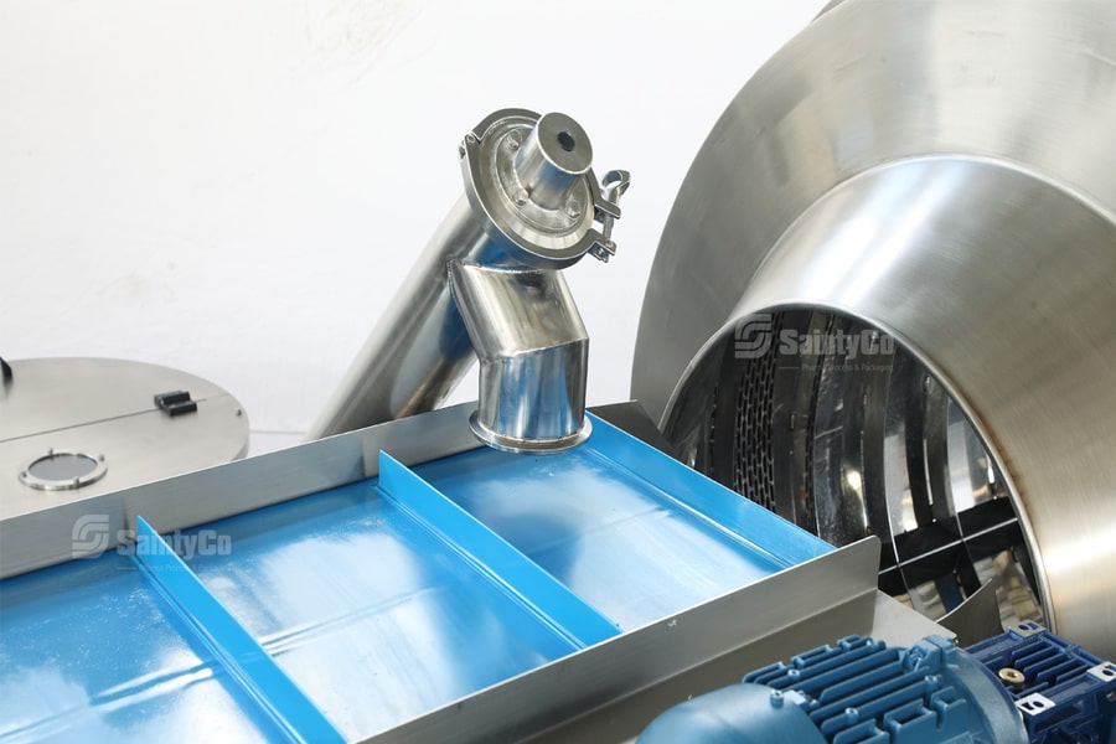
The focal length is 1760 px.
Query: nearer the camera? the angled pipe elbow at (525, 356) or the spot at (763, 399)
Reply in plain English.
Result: For the angled pipe elbow at (525, 356) versus the spot at (763, 399), closer to the camera is the angled pipe elbow at (525, 356).
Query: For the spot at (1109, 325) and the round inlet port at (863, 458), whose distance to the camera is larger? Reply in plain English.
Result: Comparing the spot at (1109, 325) with the round inlet port at (863, 458), the object at greater depth is the round inlet port at (863, 458).
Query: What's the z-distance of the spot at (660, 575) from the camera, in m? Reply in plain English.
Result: Seen from the camera, the spot at (660, 575) lies at a depth of 1.395 m.
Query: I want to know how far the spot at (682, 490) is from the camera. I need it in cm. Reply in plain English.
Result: The spot at (682, 490) appears at a camera distance of 150.0 cm.
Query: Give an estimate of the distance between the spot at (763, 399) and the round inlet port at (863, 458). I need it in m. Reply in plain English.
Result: The distance of the spot at (763, 399) from the round inlet port at (863, 458) is about 0.134 m.
